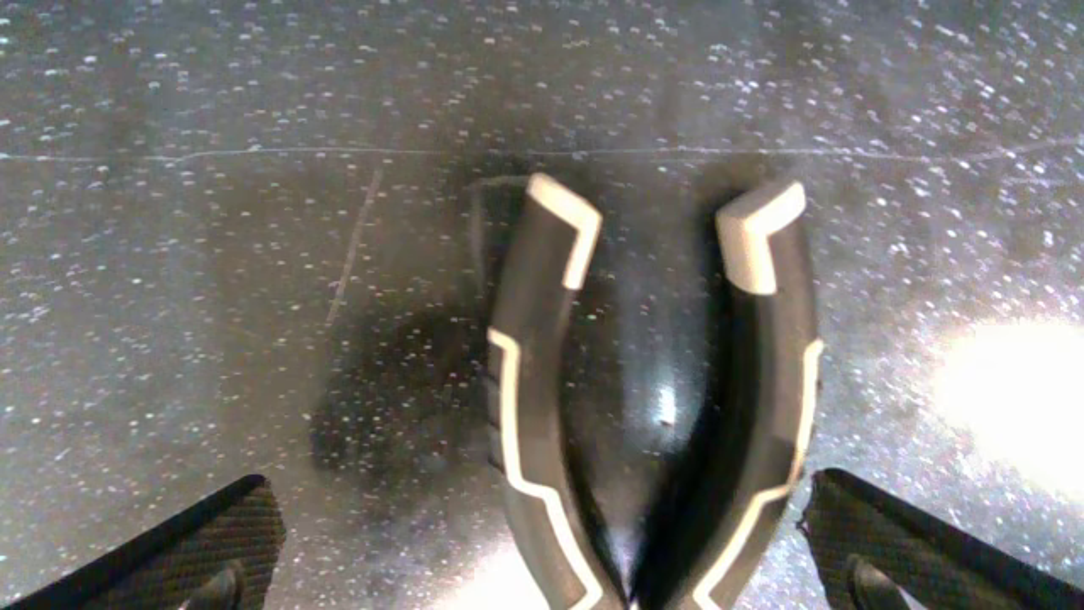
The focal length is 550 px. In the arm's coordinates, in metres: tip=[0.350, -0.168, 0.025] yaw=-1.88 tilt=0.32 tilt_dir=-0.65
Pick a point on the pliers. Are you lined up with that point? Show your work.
Pliers: at (527, 407)
Where the gripper would land: (531, 509)
Offset right in the image ≈ -0.001 m
Offset up in the image ≈ 0.021 m
Image right, in the arm's axes = (cos(yaw), sin(yaw)) = (cos(-1.88), sin(-1.88)) = (-0.304, -0.953)
Image up, in the arm's axes = (-sin(yaw), cos(yaw)) = (0.953, -0.304)
Move = offset right × image right + offset up × image up = -0.001 × (-0.304, -0.953) + 0.021 × (0.953, -0.304) = (0.020, -0.005) m
New position = tip + move = (0.350, -0.168) + (0.020, -0.005) = (0.370, -0.173) m
Distance to move = √(0.020² + (-0.005)²) = 0.021 m
Lined up (within 0.02 m)? 0.021 ≥ 0.02, so no
